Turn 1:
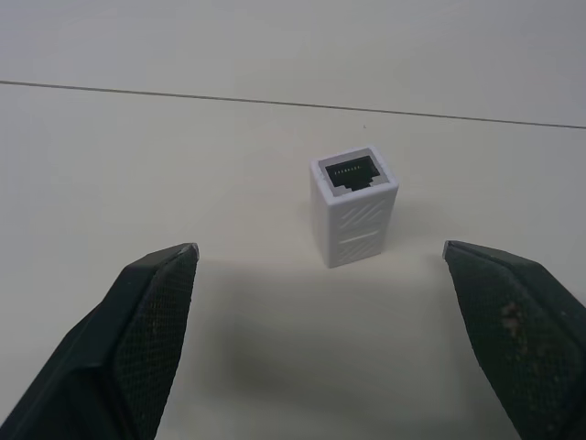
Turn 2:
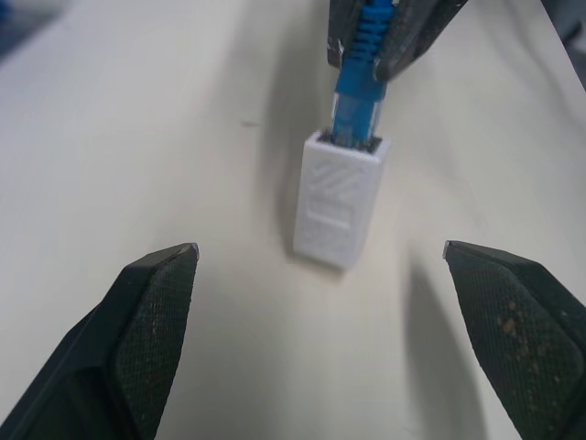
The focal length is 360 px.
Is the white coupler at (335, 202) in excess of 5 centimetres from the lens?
yes
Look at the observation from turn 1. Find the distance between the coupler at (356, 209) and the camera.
approximately 9.2 centimetres
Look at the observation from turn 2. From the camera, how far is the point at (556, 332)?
approximately 6.1 centimetres
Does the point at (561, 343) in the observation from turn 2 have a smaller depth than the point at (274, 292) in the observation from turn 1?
yes
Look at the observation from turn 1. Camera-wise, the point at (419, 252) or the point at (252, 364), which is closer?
the point at (252, 364)
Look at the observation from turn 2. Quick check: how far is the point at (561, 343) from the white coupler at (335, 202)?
approximately 6.1 centimetres
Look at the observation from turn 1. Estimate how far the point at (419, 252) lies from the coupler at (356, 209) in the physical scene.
approximately 3.1 centimetres
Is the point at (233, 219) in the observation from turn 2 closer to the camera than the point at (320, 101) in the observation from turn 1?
yes
